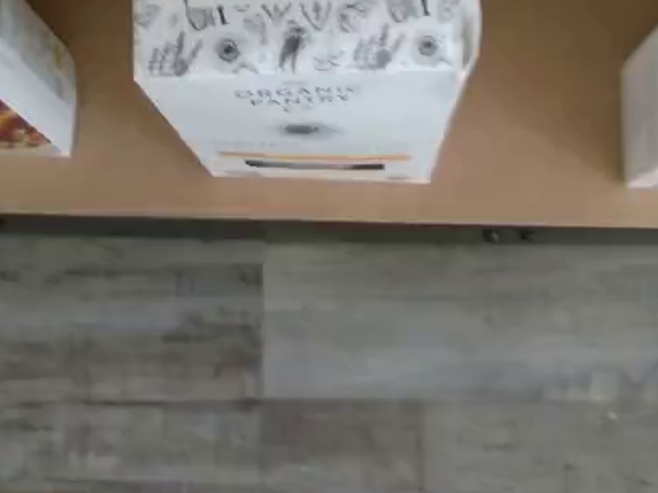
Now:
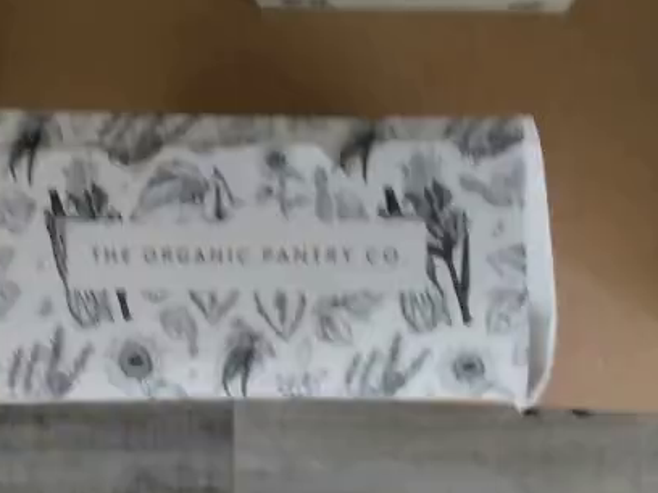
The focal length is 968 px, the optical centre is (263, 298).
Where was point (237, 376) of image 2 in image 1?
[290, 56]
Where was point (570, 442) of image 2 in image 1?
[523, 284]
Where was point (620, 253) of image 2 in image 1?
[550, 110]
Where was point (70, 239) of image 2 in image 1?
out of view
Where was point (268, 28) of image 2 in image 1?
out of view
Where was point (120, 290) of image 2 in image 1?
[219, 7]
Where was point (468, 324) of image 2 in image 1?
[427, 16]
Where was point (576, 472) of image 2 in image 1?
[528, 307]
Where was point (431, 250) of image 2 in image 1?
out of view
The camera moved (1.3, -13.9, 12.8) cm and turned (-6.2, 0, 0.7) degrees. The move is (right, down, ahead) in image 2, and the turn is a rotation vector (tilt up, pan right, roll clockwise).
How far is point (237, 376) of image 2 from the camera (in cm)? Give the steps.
Match in image 1: (290, 56)
Lens distortion: small
Without the rotation = (290, 56) rotated by (6.2, 0, -0.7) degrees = (287, -59)
Disparity in y = -59 − 376 = -435 px
Pixels from centre = -59 − 298 = -357 px
Depth = (focal length × move down − pixels from centre × move ahead) / disparity = (968 × (-13.9) − (-357) × 12.8) / (-435) = (-13455.2 − (-4569.6)) / (-435) = -8885.6 / (-435) = 20.4 cm
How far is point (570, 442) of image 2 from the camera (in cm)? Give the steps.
Match in image 1: (523, 284)
Lens distortion: small
Without the rotation = (523, 284) rotated by (6.2, 0, -0.7) degrees = (524, 175)
Disparity in y = 175 − 442 = -267 px
Pixels from centre = 175 − 298 = -123 px
Depth = (focal length × move down − pixels from centre × move ahead) / disparity = (968 × (-13.9) − (-123) × 12.8) / (-267) = (-13455.2 − (-1574.4)) / (-267) = -11880.8 / (-267) = 44.5 cm
